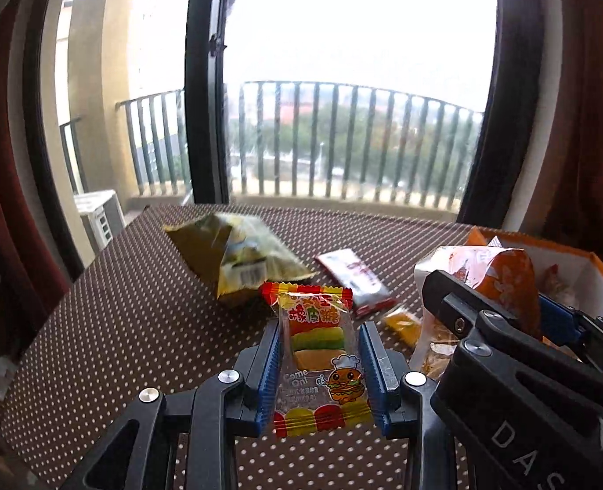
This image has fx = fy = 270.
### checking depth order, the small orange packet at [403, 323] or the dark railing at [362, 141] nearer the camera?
small orange packet

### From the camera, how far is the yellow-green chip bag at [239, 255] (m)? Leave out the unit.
0.29

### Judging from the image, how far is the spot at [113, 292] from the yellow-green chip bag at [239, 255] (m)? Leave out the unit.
0.23

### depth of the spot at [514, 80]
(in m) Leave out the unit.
0.43

